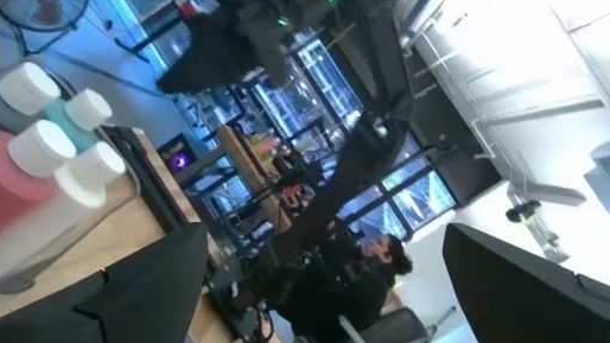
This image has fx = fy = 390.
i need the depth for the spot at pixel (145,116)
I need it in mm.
3471 mm
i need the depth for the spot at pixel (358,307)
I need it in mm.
2036 mm
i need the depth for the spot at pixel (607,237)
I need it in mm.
3577 mm
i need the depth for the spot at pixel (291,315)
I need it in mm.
2188 mm
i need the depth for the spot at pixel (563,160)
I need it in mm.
3766 mm
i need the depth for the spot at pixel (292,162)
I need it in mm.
2174 mm
